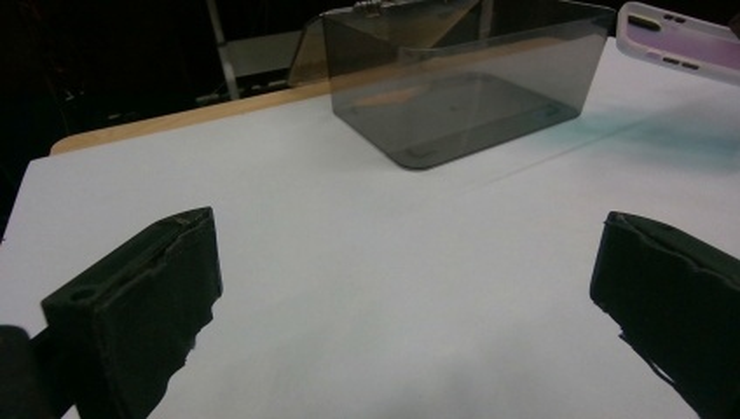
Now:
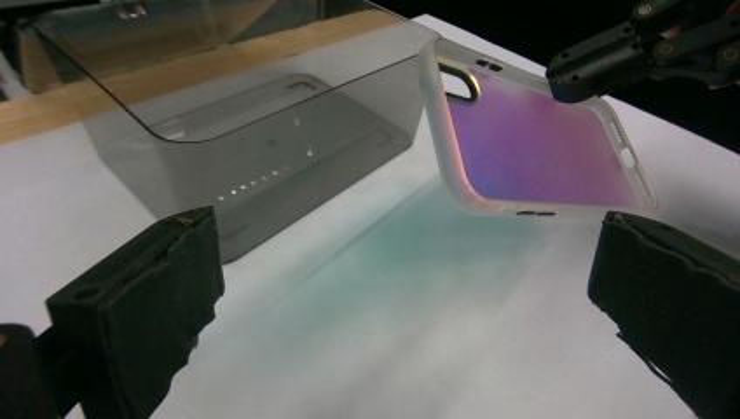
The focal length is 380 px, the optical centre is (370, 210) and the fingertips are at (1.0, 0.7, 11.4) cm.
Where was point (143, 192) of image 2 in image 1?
[365, 130]
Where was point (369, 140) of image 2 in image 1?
[538, 111]
